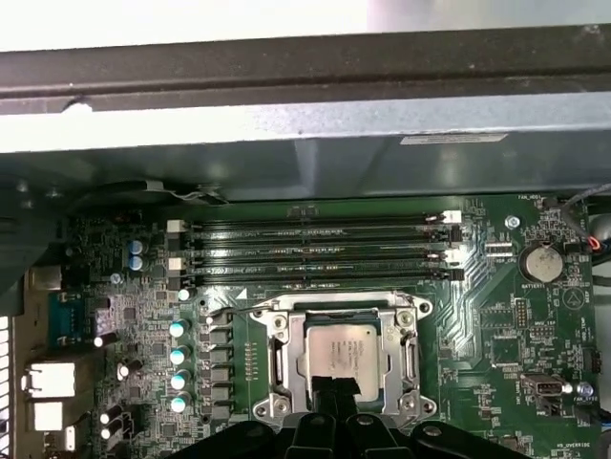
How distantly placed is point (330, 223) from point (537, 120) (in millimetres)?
151

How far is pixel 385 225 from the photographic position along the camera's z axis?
21.4 cm

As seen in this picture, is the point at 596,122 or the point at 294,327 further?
the point at 294,327

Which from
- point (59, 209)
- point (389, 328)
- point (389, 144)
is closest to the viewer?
point (389, 144)

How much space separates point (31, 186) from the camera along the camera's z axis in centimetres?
15.3

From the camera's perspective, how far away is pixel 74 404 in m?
0.198

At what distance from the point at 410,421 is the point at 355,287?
0.078 m

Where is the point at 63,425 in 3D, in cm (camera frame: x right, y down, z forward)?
(-12.3, 9.7, 19.0)

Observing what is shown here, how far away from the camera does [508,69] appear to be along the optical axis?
6.7 cm

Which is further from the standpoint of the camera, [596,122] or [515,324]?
[515,324]

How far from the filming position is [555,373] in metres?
0.210

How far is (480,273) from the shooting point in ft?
0.701

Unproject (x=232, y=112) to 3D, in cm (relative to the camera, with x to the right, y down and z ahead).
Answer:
(-1.3, -2.2, 6.9)

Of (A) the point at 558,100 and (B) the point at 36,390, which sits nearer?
(A) the point at 558,100

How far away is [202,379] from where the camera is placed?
21.5 cm

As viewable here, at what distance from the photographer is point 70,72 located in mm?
69

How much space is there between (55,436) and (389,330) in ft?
0.618

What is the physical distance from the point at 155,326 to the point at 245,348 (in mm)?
54

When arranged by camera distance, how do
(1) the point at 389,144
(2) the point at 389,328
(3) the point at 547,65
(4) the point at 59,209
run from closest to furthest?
1. (3) the point at 547,65
2. (1) the point at 389,144
3. (4) the point at 59,209
4. (2) the point at 389,328

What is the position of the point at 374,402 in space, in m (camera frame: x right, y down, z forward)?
(0.038, 0.092, 0.206)

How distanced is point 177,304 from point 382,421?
0.476 feet

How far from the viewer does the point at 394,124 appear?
68 mm

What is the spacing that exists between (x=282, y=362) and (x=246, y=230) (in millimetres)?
76
